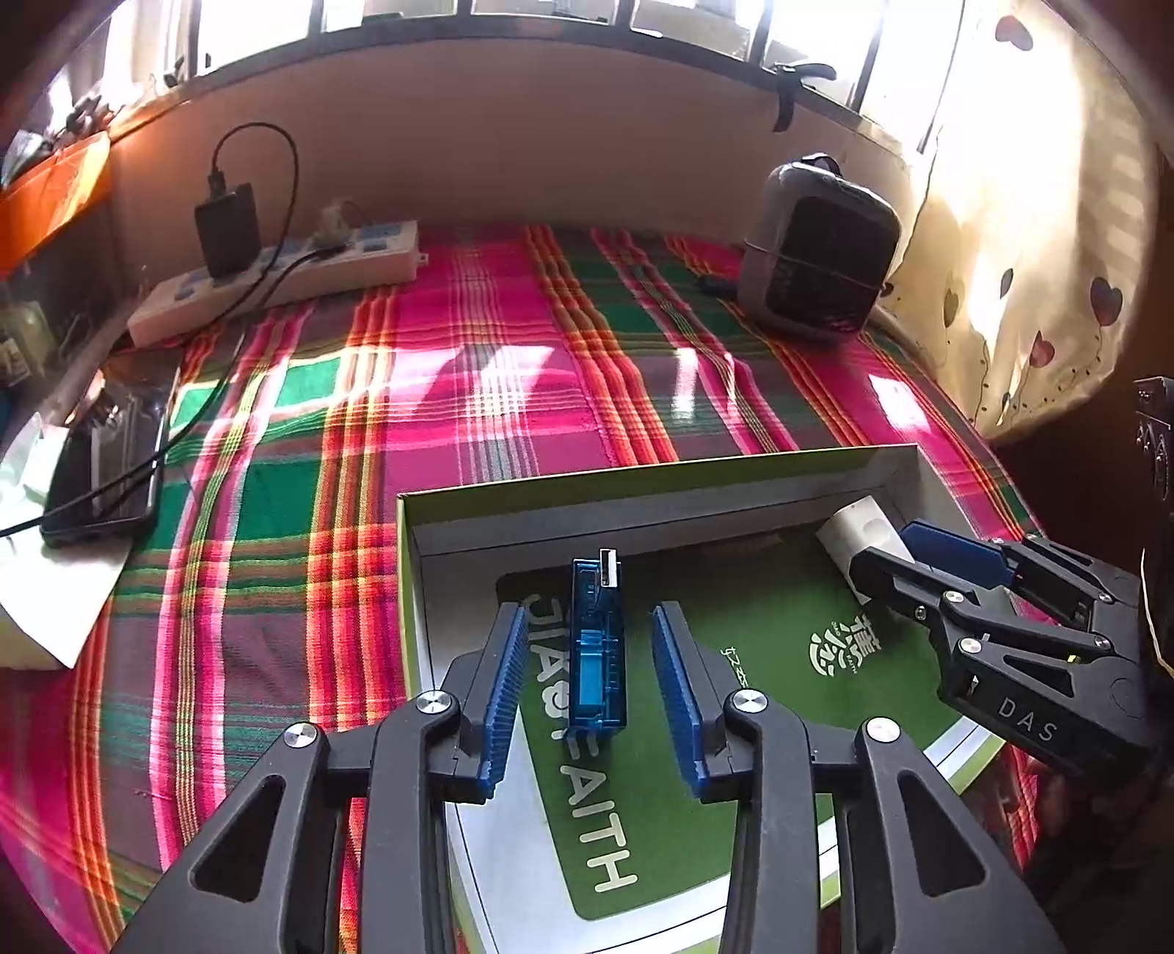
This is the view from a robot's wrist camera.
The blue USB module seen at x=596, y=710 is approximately 1.5 cm in width.
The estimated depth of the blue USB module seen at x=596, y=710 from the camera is 11.1 cm.
